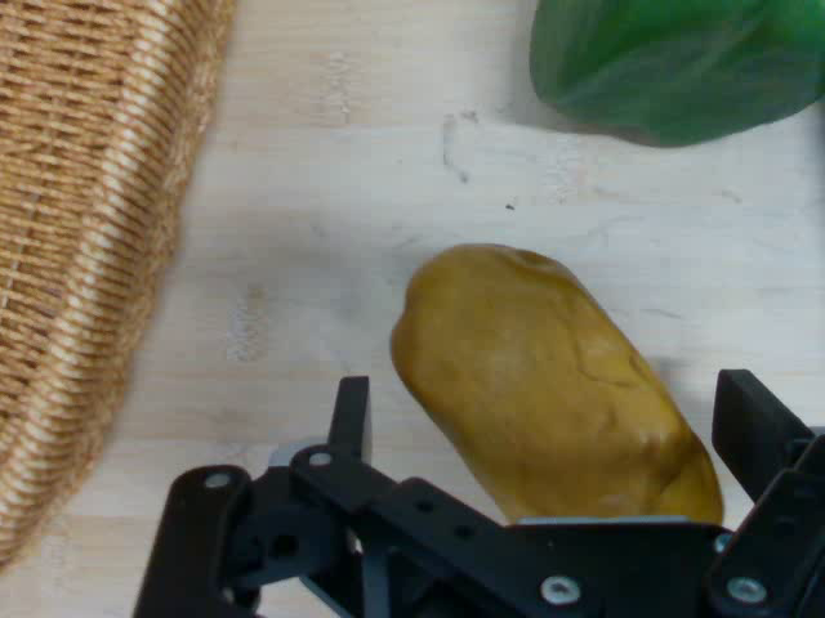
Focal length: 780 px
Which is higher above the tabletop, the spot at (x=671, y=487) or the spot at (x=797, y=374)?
the spot at (x=671, y=487)
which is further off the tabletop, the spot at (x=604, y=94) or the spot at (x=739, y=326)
the spot at (x=604, y=94)
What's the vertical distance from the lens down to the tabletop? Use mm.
roughly 228 mm
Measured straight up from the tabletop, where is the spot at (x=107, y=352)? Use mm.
roughly 18 mm
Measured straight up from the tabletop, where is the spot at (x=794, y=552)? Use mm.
roughly 120 mm
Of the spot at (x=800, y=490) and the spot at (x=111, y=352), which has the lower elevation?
the spot at (x=111, y=352)
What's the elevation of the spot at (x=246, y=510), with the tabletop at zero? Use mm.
roughly 100 mm
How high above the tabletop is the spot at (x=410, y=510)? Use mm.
roughly 113 mm
